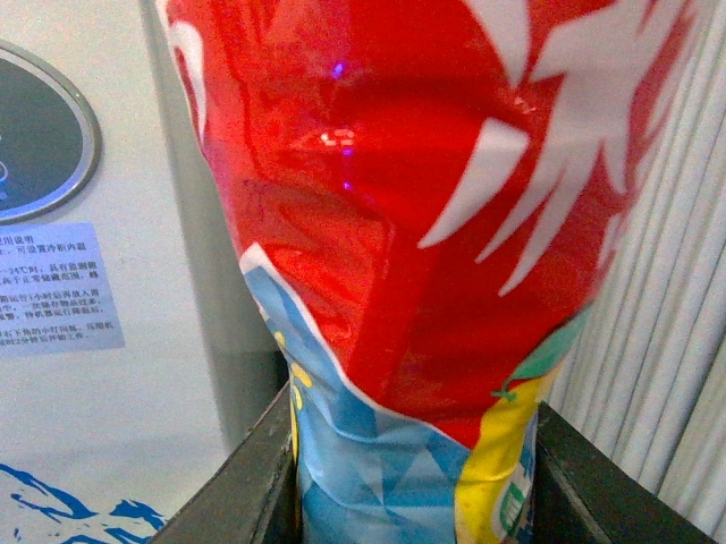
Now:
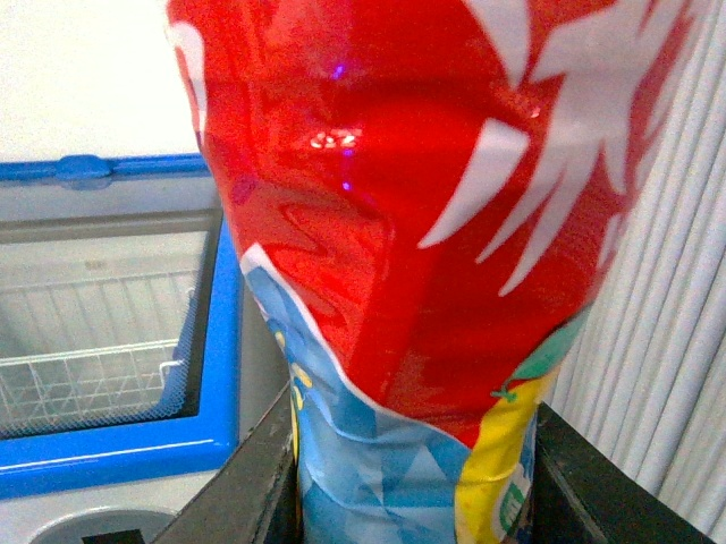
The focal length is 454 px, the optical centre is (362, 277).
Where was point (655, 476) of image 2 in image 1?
[655, 473]
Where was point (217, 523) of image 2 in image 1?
on the gripper
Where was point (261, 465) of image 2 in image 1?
on the gripper
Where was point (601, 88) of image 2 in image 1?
moved
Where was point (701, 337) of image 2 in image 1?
[701, 334]
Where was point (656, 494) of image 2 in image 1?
[656, 492]
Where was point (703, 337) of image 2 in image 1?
[703, 334]
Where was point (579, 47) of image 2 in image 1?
moved
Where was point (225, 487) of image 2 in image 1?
on the gripper
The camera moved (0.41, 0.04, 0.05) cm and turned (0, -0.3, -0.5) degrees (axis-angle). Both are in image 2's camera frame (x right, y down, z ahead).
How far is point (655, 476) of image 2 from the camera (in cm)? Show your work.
Match in image 1: (655, 473)
Lens distortion: small
With the camera's turn undone = (655, 473) rotated by (0, 0.3, 0.5) degrees = (657, 476)
Parallax in x = 657 - 655 = 2 px, too small to triangulate
Depth ≈ 55.0 cm
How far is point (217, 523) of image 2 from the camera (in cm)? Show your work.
Match in image 1: it moves with the camera, so can't triangulate
Depth ≈ 5.9 cm
